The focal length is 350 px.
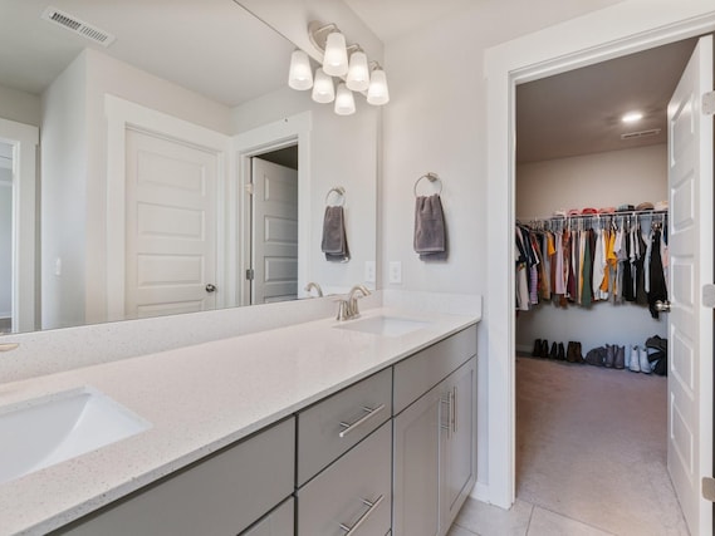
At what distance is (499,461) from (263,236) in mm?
1469

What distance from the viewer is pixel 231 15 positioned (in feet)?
4.17

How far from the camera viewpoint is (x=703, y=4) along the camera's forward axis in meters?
1.23

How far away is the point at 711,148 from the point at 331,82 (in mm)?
1556

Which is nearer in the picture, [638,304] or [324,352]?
[324,352]

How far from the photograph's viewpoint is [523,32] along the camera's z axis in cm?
157

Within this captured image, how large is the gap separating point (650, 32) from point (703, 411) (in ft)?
4.74

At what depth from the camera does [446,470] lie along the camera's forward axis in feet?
4.38

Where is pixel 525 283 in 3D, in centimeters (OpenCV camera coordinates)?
(172, 15, 356)

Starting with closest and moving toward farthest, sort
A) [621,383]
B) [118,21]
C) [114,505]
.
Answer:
[114,505] < [118,21] < [621,383]

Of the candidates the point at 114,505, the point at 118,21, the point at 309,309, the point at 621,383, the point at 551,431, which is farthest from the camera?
the point at 621,383

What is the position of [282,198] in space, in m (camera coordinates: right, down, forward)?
(-0.32, -0.30, 1.51)

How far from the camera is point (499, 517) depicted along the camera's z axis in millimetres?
1537

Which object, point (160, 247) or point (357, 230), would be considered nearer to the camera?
point (160, 247)

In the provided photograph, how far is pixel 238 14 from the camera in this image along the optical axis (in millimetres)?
1290

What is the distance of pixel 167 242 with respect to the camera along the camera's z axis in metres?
1.08

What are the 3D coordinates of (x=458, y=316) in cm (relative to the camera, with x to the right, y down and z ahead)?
(48, 24, 168)

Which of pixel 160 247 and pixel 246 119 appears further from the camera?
pixel 246 119

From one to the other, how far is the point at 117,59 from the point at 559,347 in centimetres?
450

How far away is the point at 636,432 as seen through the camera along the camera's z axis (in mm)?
2286

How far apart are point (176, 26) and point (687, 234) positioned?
82.8 inches

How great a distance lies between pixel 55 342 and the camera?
0.86 m

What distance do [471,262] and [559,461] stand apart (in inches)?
49.9
